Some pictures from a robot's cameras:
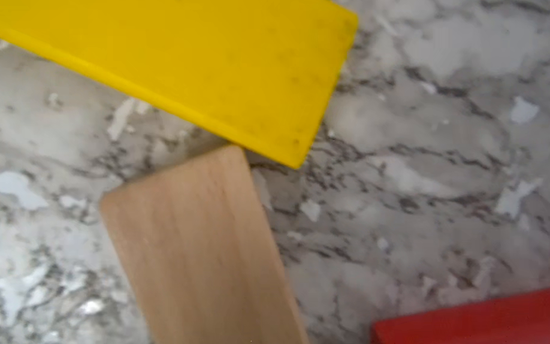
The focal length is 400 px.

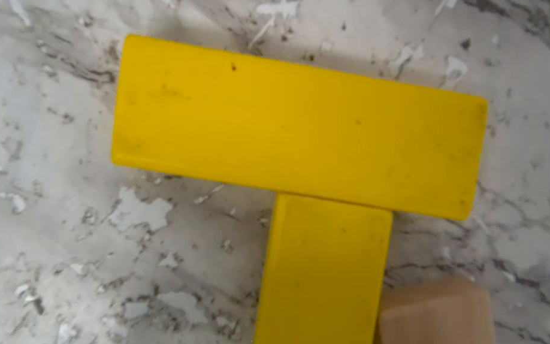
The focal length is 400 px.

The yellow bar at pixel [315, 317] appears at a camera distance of 10.3 cm.
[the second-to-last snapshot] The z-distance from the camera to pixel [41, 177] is 8.7 cm.
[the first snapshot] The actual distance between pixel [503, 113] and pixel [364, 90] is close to 3.5 cm.
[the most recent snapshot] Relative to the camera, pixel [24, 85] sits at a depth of 10.8 cm.
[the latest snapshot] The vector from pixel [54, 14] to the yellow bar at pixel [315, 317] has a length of 10.2 cm.
